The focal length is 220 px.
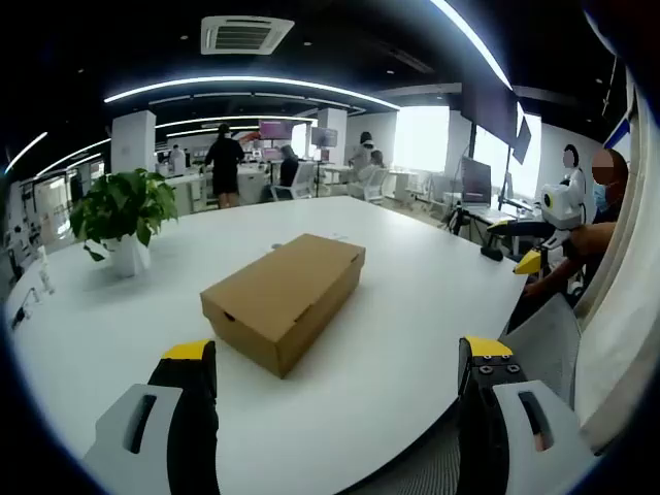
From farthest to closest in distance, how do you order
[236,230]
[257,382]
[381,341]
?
[236,230]
[381,341]
[257,382]

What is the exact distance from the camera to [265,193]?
3.037m

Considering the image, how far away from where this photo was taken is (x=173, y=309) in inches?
13.49

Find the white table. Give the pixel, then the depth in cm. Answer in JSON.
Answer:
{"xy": [413, 299], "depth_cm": 45.1}

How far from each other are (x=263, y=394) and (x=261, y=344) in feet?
0.257

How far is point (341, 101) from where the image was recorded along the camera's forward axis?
5.301m

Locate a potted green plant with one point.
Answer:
(124, 211)

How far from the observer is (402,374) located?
273mm

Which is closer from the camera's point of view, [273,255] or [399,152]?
[273,255]

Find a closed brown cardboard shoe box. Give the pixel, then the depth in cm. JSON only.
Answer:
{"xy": [283, 299], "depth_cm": 28.9}

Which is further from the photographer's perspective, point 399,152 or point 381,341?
point 399,152

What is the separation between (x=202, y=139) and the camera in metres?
5.240

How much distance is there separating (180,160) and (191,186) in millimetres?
2586

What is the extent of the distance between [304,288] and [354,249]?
17.0cm

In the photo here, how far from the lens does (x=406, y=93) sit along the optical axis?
12.940ft

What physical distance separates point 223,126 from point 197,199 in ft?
4.133

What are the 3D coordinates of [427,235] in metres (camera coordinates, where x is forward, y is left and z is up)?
(0.834, -0.363, 0.041)

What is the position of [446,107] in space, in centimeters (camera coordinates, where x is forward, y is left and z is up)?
(410.5, -266.6, 341.0)

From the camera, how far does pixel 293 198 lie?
2.808 m

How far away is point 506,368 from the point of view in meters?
0.063
